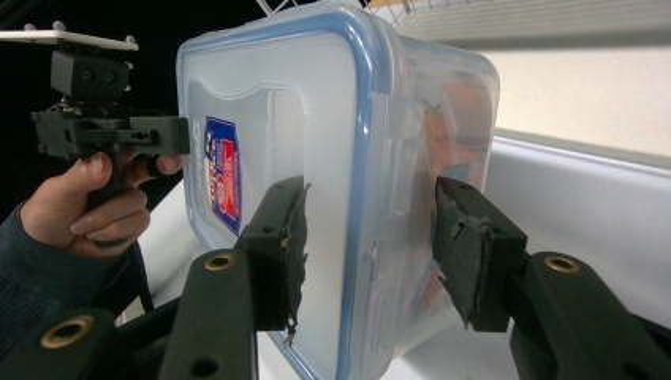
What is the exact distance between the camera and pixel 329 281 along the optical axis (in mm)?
96

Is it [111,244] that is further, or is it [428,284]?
[111,244]

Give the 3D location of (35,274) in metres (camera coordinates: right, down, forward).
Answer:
(-0.237, 0.067, 0.270)

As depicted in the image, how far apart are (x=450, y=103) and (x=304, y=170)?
5.0cm

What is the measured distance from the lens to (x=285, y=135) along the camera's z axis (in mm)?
124

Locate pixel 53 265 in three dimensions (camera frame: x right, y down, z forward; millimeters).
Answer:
(-225, 60, 273)

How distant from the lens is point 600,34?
237 millimetres

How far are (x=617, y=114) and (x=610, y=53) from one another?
0.057 metres

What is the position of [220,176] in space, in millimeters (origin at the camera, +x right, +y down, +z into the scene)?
(-66, -8, 198)

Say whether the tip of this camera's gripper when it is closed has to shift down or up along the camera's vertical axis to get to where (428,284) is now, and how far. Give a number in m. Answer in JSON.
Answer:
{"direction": "down", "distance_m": 0.026}

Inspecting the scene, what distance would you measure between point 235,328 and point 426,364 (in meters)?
0.165

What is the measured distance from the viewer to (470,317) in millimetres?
78

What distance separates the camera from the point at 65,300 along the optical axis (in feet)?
0.938

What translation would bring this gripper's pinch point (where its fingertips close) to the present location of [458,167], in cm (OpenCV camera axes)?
(3.6, -1.5, 1.2)

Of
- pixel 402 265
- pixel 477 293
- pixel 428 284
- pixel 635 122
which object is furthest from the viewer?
pixel 635 122

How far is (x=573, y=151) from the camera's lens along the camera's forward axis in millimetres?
207

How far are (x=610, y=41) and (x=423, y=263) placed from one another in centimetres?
23.1

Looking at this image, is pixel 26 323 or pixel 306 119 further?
pixel 26 323

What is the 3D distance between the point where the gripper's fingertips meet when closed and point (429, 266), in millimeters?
30

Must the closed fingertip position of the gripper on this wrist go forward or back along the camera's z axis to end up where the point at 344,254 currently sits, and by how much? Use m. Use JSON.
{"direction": "back", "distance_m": 0.021}

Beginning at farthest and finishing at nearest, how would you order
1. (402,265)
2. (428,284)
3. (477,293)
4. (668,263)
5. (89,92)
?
(89,92), (668,263), (428,284), (402,265), (477,293)

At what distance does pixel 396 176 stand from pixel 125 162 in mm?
257

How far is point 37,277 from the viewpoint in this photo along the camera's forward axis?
0.888 ft

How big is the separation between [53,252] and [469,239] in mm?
319

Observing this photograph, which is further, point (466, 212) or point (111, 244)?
point (111, 244)

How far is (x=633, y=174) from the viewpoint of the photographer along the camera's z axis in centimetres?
18.4

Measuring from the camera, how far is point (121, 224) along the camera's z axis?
0.886 ft
